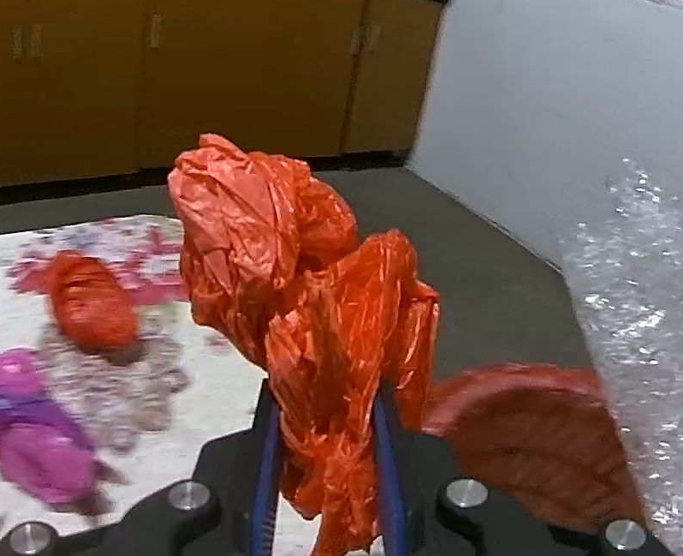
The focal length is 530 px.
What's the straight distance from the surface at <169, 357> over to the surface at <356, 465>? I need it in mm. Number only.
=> 294
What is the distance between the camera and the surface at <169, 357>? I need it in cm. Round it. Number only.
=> 37
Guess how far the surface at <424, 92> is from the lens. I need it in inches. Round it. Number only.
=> 82
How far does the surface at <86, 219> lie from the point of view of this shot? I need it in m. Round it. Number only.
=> 1.46
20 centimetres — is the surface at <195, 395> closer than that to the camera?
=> no
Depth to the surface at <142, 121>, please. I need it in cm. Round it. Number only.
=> 158
